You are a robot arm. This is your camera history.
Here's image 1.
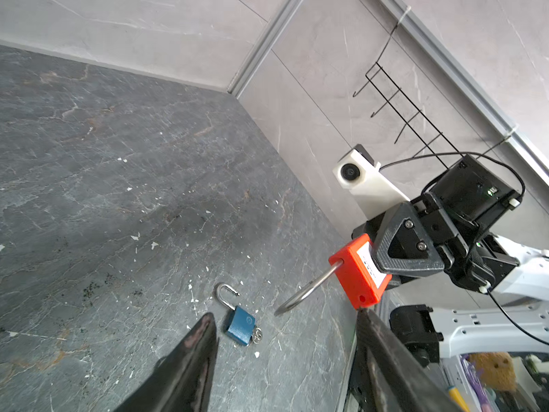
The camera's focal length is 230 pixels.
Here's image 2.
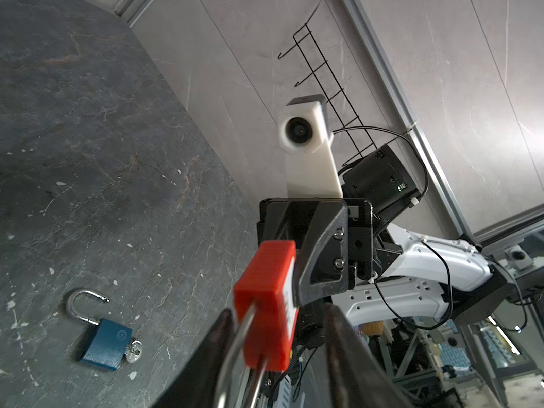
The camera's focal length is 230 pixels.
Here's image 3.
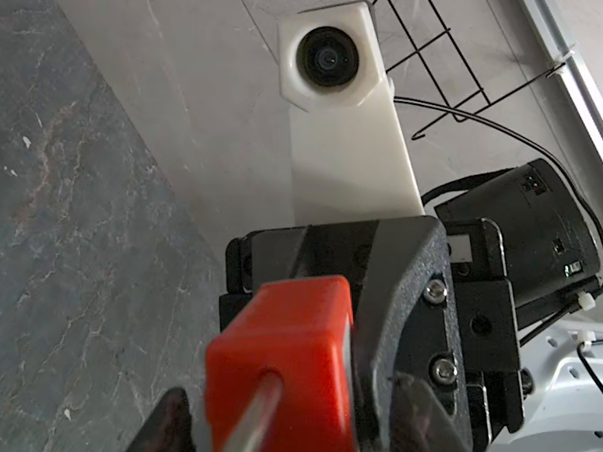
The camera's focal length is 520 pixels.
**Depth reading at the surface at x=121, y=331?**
46.2 cm

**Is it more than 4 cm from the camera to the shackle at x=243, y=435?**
Yep

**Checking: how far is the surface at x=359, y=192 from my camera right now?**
18.8 cm

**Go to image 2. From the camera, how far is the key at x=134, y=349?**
27.6 cm

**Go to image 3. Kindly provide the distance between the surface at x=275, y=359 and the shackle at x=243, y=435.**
1.0 cm

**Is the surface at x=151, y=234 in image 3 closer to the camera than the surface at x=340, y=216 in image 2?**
Nope

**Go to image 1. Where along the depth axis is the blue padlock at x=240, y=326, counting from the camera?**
32.9 cm

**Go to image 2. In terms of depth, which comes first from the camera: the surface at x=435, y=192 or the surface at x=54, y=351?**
The surface at x=54, y=351

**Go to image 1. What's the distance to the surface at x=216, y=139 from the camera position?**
57.1 cm

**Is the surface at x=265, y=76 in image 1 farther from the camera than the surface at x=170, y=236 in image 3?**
Yep

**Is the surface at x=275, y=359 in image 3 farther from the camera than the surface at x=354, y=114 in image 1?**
Nope

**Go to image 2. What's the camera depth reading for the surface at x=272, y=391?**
40.8 cm

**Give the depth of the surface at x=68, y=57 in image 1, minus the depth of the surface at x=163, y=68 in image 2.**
-23.1 cm

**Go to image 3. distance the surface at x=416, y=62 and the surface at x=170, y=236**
34.5 cm

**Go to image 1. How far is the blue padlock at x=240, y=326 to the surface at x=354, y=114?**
60.3 cm

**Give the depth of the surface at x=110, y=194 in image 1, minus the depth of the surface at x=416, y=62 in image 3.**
-27.7 cm

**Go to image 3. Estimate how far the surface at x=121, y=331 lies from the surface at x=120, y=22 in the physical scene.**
36.8 cm

